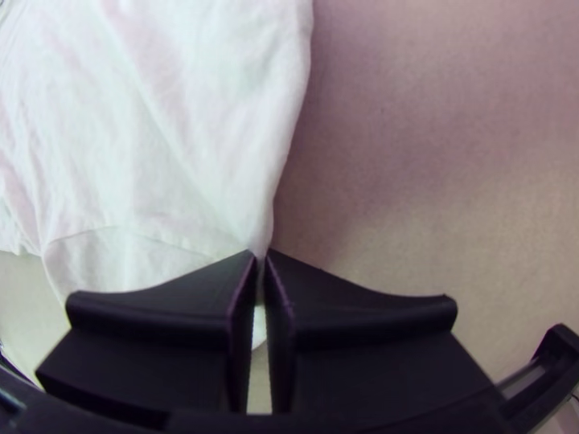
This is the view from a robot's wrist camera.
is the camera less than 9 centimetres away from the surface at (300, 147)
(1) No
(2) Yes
1
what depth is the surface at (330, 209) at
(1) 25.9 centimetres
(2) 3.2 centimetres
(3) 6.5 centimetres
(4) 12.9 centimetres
4
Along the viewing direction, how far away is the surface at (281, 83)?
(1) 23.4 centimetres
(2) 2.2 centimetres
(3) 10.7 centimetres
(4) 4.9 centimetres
3
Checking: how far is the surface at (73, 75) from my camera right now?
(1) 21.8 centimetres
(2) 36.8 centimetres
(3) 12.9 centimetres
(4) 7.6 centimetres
3
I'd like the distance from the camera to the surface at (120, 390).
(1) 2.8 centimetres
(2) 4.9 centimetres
1
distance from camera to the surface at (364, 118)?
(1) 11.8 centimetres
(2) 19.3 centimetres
1
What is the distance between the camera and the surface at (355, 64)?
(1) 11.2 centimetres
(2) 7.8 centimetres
1
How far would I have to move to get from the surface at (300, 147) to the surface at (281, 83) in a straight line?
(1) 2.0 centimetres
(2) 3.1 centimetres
2
